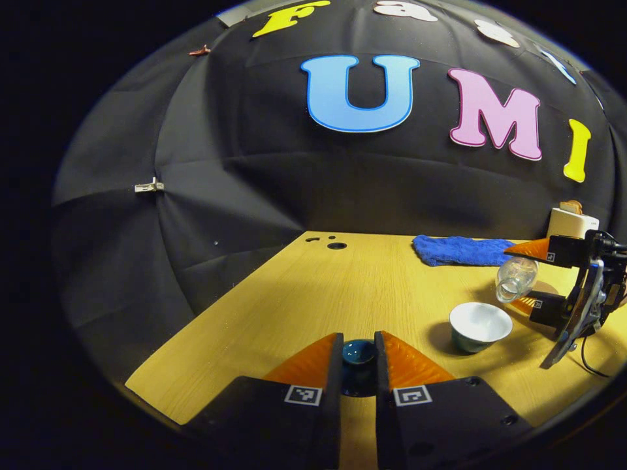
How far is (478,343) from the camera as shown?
140 mm

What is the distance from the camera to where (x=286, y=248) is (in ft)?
1.96

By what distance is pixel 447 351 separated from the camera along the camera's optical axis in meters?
0.17

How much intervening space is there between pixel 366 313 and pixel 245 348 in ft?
0.59

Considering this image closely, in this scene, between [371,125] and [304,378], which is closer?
[304,378]

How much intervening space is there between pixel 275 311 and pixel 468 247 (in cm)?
48.7

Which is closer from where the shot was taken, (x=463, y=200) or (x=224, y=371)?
(x=224, y=371)

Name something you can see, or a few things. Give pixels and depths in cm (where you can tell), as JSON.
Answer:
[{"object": "blue cloth", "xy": [458, 250], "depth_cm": 42.3}, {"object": "clear uncapped water bottle", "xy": [513, 282]}, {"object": "wooden table", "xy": [341, 294], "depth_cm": 34.2}, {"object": "dark teal teacup lid", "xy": [357, 354], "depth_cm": 10.8}, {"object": "white box", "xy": [571, 222]}, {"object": "open teacup", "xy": [479, 324], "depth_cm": 17.2}]

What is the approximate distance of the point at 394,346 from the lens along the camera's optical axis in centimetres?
10.3

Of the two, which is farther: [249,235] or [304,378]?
[249,235]

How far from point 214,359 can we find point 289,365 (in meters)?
0.17

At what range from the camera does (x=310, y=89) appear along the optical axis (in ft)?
1.49

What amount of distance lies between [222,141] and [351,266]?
59.8 centimetres

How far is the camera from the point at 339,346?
11.2 cm

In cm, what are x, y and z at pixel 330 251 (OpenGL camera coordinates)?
(4.3, -5.0, -54.8)

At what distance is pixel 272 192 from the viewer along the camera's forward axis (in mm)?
648

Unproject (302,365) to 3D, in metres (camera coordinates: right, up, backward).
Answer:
(-0.010, -0.078, -0.092)

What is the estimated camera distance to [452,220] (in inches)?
20.98
